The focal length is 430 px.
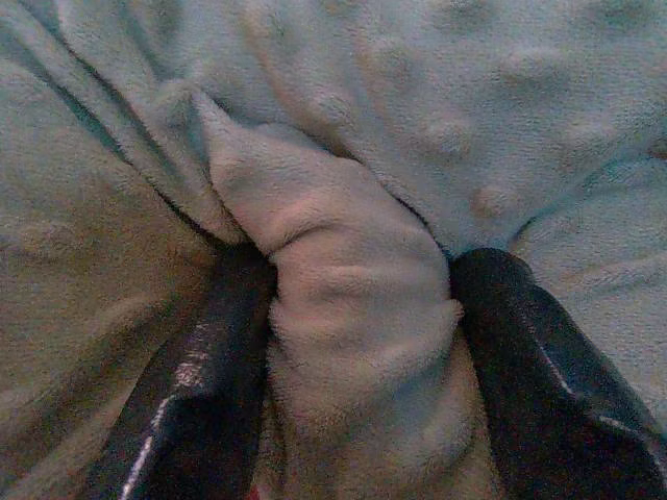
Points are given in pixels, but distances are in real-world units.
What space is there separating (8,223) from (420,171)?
7.5cm

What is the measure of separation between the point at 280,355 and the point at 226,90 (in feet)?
0.17

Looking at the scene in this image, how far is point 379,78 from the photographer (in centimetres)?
8.2

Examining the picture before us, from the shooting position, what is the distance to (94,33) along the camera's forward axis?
7.6cm

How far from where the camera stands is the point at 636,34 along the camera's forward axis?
78 mm

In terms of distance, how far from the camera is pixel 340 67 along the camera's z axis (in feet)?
0.27

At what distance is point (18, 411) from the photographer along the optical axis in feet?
0.21

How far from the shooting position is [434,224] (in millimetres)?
92

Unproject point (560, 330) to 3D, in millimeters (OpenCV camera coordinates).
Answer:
(36, 13, 68)

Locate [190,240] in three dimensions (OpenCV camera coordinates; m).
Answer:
(-0.030, -0.002, 0.087)

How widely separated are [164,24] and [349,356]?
7.1 cm

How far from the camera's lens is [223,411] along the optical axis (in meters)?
0.06

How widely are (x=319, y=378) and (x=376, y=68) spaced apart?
59 millimetres

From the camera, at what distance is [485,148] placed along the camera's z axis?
0.279 feet

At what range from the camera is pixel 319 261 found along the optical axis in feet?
0.24

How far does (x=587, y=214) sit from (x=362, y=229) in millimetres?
54

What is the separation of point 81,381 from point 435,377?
61mm

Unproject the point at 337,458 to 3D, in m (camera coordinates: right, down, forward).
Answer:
(0.000, 0.034, 0.069)
